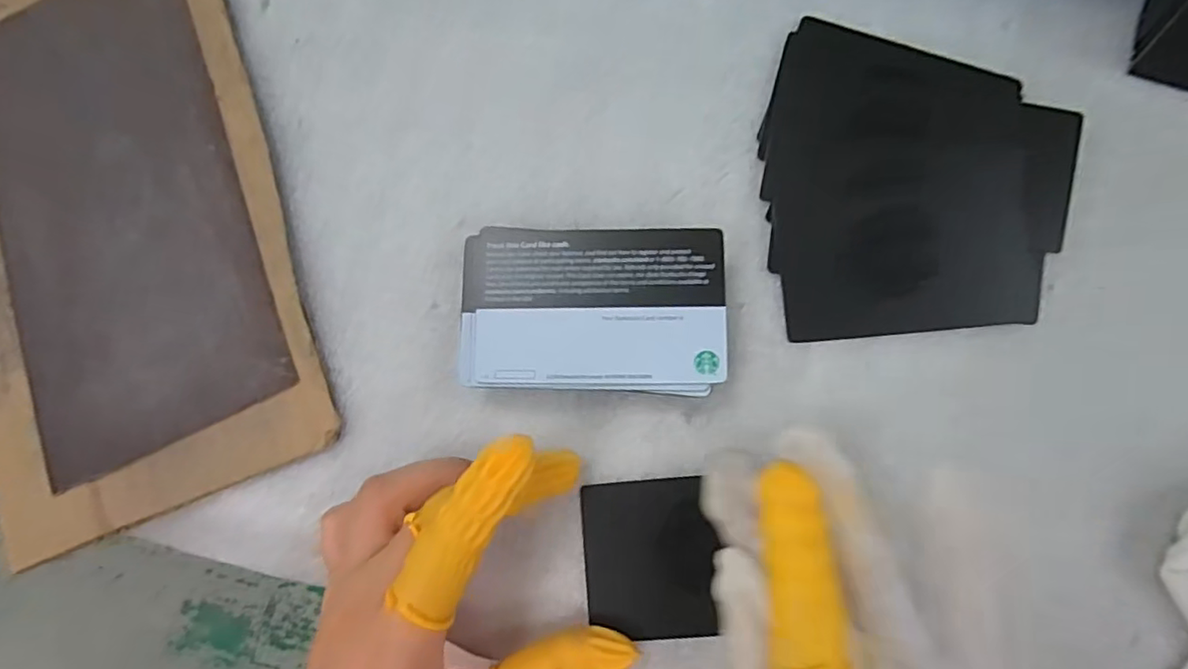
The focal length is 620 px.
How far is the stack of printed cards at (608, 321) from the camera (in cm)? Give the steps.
Edges: (459, 314), (727, 316)
Physical span ≈ 9.6 cm
Span in the image = sqrt((727 - 459)^2 + (316 - 314)^2) = 268 px
Depth = focal length * physical span / span in the image = 620 * 9.6 / 268 = 22.2 cm
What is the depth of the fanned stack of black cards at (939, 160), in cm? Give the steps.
Edges: (757, 145), (1079, 145)
Physical span ≈ 11.7 cm
Span in the image = 1079 - 757 = 322 px
Depth = focal length * physical span / span in the image = 620 * 11.7 / 322 = 22.5 cm
